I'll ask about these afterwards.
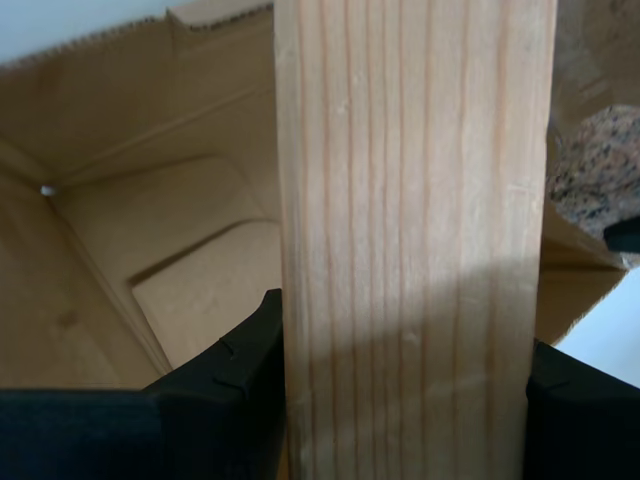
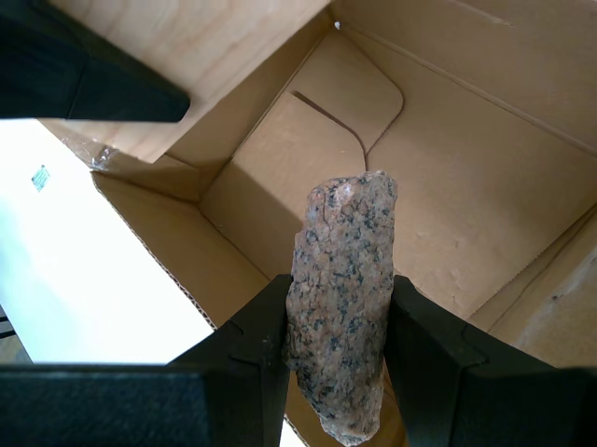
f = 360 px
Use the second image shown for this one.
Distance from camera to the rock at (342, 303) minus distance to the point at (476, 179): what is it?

approximately -15.5 cm

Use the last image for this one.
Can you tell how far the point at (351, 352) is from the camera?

approximately 7.9 cm

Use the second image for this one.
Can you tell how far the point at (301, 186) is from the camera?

approximately 27.7 cm

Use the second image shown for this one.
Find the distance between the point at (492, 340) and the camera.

approximately 6.7 cm

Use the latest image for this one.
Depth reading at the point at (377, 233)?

approximately 8.1 cm

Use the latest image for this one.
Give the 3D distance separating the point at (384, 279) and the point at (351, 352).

approximately 1.8 cm

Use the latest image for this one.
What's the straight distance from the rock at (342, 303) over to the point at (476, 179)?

approximately 19.2 cm

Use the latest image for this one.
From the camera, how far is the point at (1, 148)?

approximately 44.7 cm

